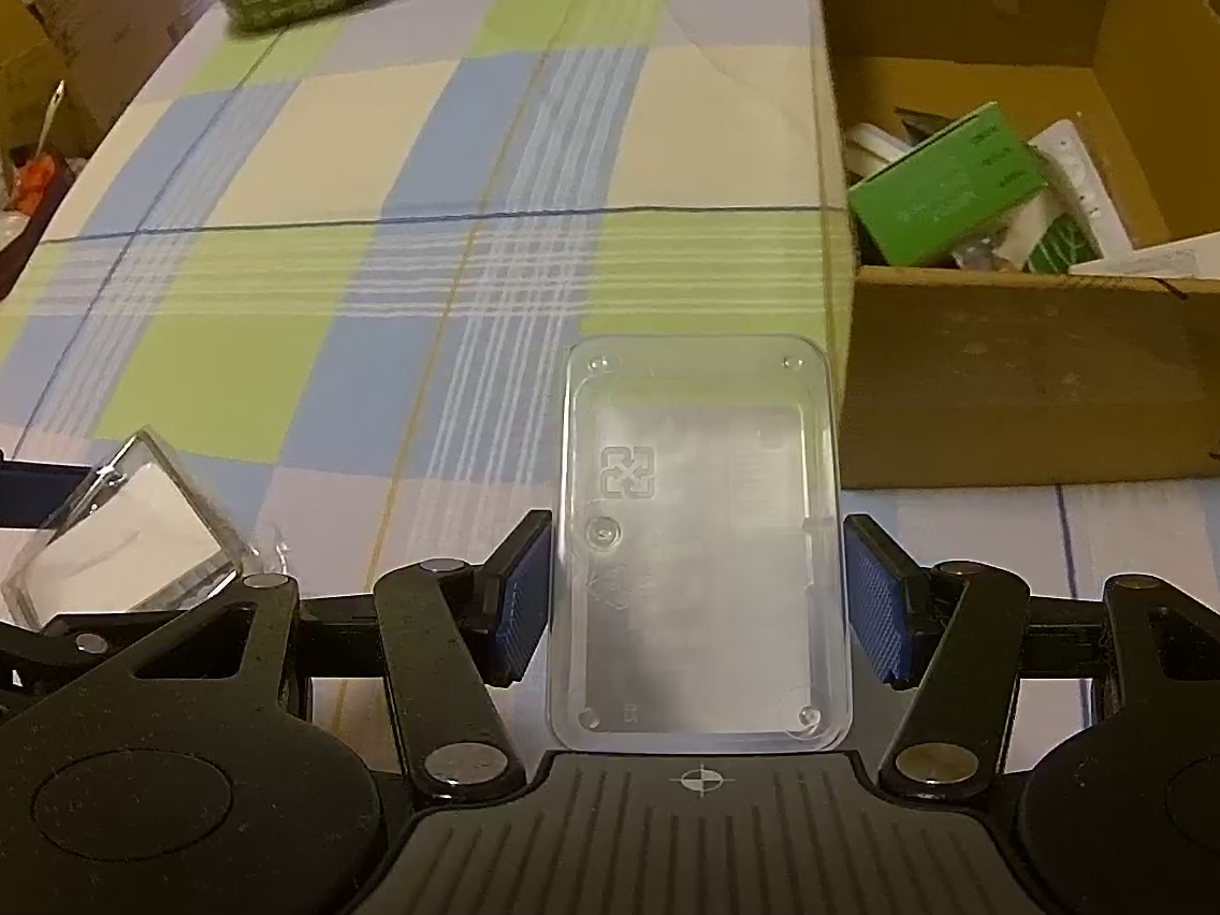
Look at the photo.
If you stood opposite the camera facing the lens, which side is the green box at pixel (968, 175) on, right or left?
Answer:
left
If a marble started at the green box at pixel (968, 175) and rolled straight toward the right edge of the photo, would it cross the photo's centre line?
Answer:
no
